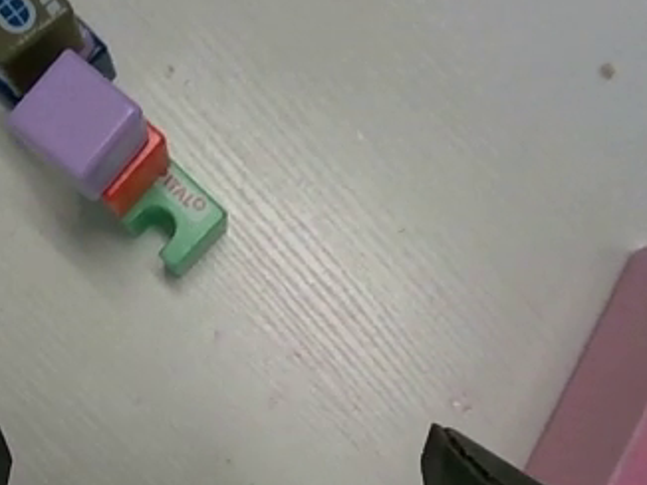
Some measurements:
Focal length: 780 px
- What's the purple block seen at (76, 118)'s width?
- 3.7 cm
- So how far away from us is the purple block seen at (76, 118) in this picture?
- 23.4 cm
